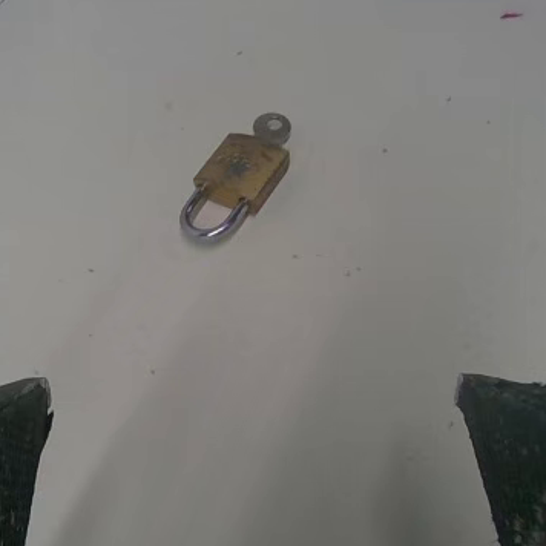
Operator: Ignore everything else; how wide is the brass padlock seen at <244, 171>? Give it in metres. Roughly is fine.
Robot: 0.02 m, roughly.
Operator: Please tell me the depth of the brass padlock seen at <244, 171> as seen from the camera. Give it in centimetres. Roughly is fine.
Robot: About 19 cm from the camera.
